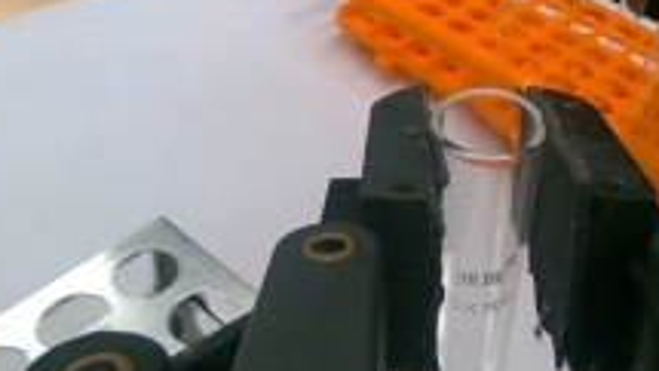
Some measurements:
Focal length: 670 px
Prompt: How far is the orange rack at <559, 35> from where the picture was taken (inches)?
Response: 15.0 inches.

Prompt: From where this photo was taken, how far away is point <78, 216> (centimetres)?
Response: 31.4 centimetres.

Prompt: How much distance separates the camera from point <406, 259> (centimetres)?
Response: 8.0 centimetres.

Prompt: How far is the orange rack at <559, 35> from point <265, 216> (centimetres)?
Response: 20.5 centimetres.

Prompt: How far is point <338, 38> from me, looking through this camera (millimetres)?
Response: 436 millimetres.

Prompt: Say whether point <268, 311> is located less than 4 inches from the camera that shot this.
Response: Yes.

